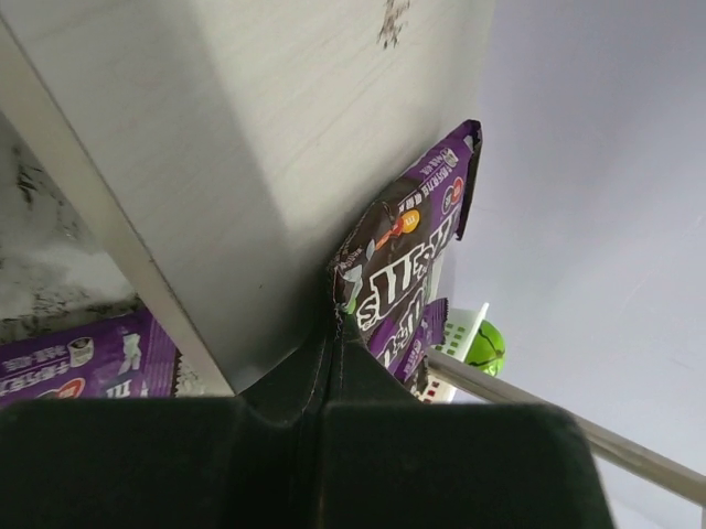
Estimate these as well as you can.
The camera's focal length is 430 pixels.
> depth from camera for the thin shelf leg at 620,443
Answer in cm. Leave out the unit.
36.4
> How far away does the pale board at 276,132 sit from the point where this was shot in cm? Leave out the unit.
8.9
> Calculate the distance from the pale board at 276,132 to the thin shelf leg at 620,443. Answer in cm. Leave out the unit.
40.6
> How far do you reckon the spot at pixel 628,511 is from the spot at pixel 441,370 in cm? Leave out the unit.
66.8
> Looking at this photo, what's the depth of the spot at pixel 252,170 in cm? Leave out the unit.
8.7
